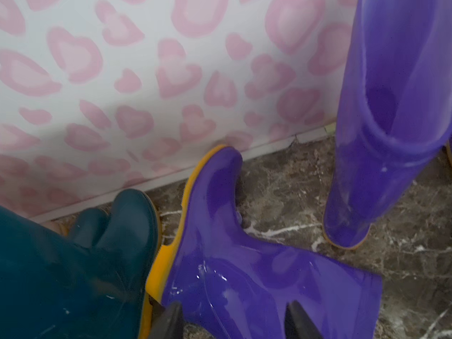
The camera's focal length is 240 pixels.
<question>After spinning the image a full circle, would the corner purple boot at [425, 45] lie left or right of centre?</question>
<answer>right</answer>
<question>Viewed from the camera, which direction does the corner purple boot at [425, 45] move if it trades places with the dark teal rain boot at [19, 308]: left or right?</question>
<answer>left</answer>
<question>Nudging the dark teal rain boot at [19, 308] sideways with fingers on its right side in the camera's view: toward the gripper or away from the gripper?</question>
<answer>away from the gripper</answer>
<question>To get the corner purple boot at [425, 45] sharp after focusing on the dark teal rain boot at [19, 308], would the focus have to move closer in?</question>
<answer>yes</answer>
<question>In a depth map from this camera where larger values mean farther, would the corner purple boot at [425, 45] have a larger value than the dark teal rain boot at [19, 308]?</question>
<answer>no</answer>
